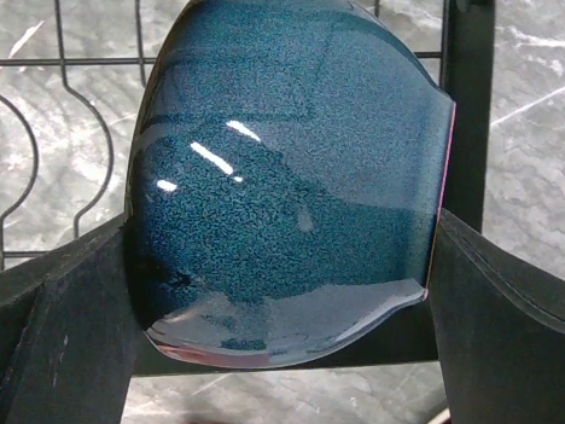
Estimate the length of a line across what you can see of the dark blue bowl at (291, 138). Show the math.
Physical size ≈ 7.4 cm
Edges: (131, 152), (440, 202)
Size in the image = √((440 - 131)² + (202 - 152)²) = 313 px
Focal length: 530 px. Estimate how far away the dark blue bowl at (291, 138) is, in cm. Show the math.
Distance from the camera = focal length · physical size / size in the image = 530 · 7.4 / 313 = 12.5 cm
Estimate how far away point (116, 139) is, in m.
0.264
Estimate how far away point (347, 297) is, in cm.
12.2
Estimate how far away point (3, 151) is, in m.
0.261
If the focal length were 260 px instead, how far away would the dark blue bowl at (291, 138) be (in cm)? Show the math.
Distance from the camera = focal length · physical size / size in the image = 260 · 7.4 / 313 = 6.1 cm
